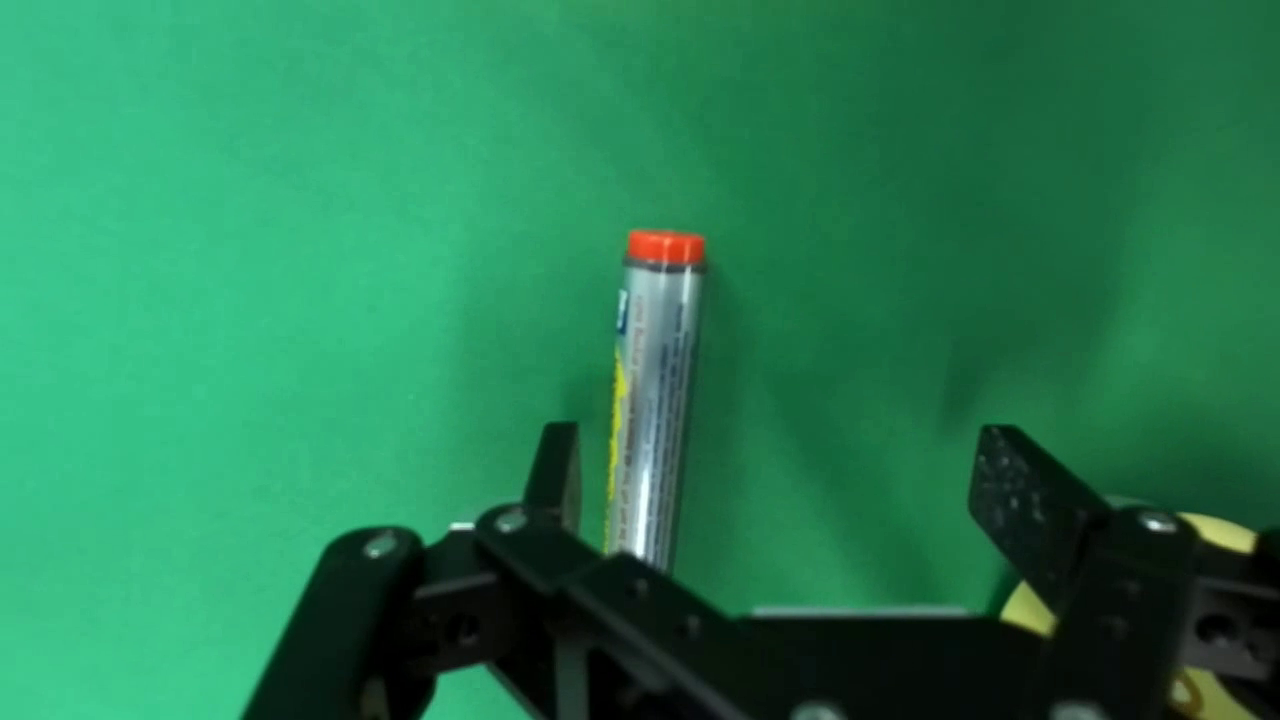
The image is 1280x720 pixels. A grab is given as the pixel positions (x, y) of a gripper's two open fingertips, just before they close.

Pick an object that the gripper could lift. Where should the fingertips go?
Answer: [[541, 376], [762, 398]]

